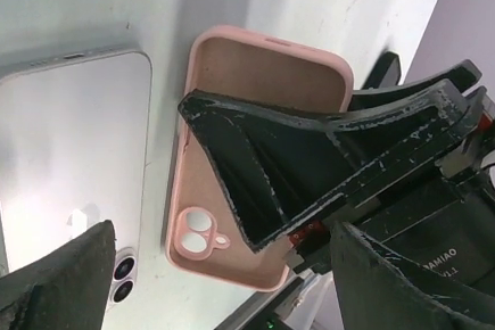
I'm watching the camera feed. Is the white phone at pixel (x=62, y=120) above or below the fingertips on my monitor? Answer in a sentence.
In the photo, the white phone at pixel (x=62, y=120) is above the fingertips.

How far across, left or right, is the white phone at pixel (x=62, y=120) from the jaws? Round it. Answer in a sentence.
To line the gripper up with the white phone, it needs to move 6 cm left.

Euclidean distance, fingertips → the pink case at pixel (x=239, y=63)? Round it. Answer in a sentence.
The pink case lies roughly 9 cm from the fingertips.

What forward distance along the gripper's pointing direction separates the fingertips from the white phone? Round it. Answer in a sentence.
Along where the gripper points, the separation between its tips and the white phone is 4 cm.

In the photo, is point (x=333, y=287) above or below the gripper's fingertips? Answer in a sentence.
Point (x=333, y=287) appears below the gripper's fingertips in the photo.

